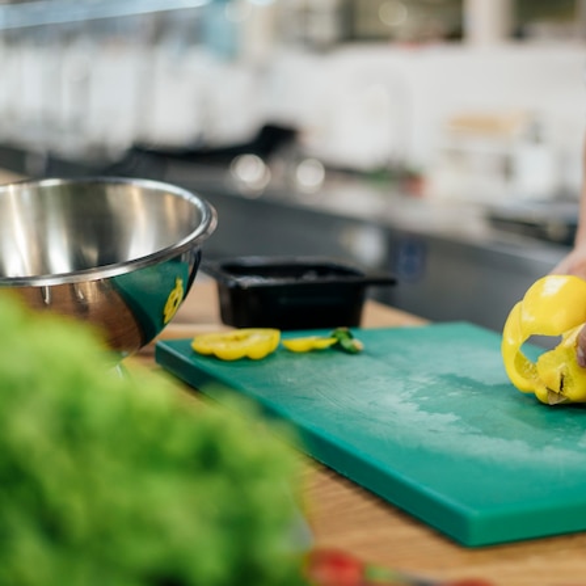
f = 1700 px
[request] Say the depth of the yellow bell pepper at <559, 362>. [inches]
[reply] 46.5 inches.
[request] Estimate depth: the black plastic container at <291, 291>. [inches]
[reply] 56.6 inches.
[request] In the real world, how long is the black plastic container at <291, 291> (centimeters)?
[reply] 15.1 centimeters.
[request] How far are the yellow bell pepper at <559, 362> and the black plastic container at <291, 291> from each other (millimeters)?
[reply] 330 millimeters.
